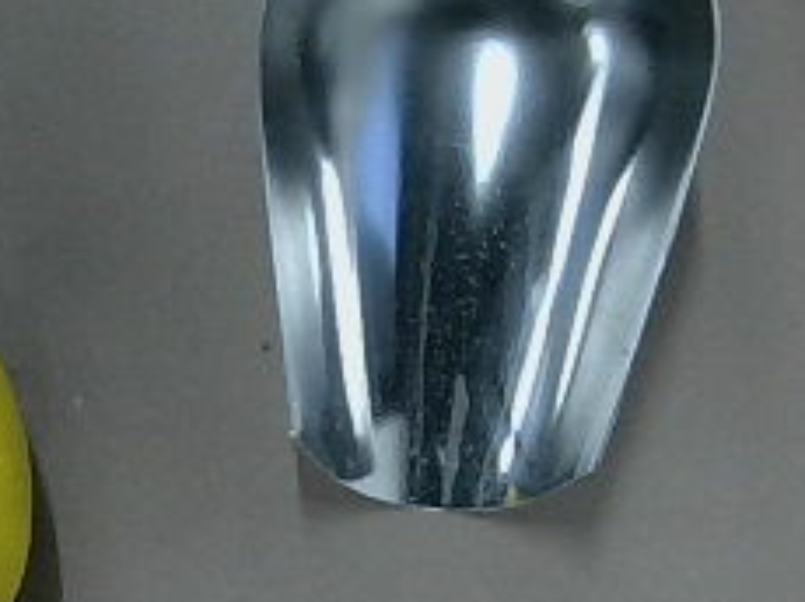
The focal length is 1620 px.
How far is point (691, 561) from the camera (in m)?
0.383
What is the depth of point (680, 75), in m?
0.351
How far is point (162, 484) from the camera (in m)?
0.386
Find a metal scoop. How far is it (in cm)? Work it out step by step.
Position in the image: (488, 33)
Edge pixels: (260, 77), (712, 77)
Apparent size = 712 − 260 = 452 px
Real size ≈ 9.8 cm
Distance = focal length × real size / apparent size = 1620 × 9.8 / 452 = 35.1 cm
